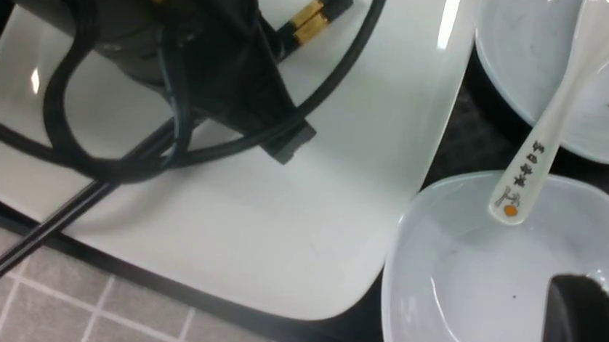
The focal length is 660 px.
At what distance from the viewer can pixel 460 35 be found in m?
0.346

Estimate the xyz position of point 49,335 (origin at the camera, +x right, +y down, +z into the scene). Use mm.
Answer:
(-137, 89, 381)

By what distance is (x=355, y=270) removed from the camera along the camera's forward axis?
346mm

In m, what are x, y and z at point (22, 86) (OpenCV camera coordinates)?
(-0.153, -0.046, 0.380)

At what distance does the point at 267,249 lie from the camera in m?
0.359

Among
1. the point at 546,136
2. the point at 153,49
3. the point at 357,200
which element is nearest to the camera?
the point at 153,49

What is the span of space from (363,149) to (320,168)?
0.026 m

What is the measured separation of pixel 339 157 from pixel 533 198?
4.27 inches

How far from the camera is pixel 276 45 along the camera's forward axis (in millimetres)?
363

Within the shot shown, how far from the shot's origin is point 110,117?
1.238 feet

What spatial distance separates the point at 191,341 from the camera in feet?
1.217

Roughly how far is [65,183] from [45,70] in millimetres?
66

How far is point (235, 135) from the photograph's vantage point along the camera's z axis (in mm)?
368

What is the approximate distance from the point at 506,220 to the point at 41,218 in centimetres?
23.9

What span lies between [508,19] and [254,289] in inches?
7.72

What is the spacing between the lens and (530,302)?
0.340 meters

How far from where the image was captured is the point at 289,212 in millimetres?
360

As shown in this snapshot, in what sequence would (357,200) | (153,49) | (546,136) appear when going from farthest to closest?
(357,200), (546,136), (153,49)

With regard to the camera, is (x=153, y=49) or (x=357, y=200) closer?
(x=153, y=49)

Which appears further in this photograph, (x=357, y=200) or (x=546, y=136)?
(x=357, y=200)

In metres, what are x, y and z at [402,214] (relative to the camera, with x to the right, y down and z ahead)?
(0.052, 0.023, 0.346)

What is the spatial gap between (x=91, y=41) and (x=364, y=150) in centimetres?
17.2
